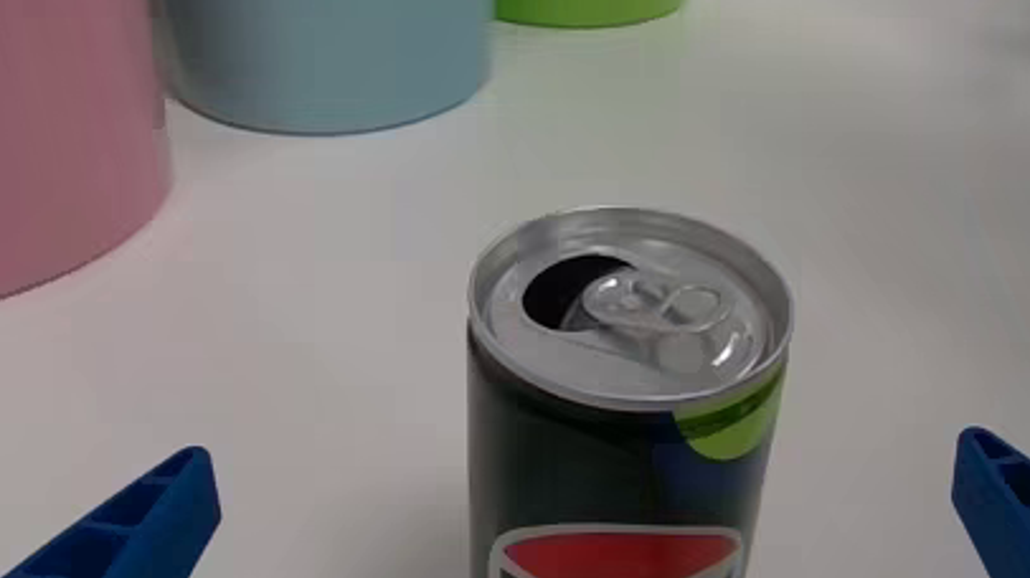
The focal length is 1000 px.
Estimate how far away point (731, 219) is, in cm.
37.7
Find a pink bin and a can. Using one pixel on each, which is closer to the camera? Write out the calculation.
Pink bin: at (77, 110), depth ≈ 31.2 cm
Can: at (622, 414), depth ≈ 14.2 cm
Compare the depths: 14.2 < 31.2
Closer to the camera: can
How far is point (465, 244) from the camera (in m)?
0.354
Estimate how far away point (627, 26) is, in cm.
54.9
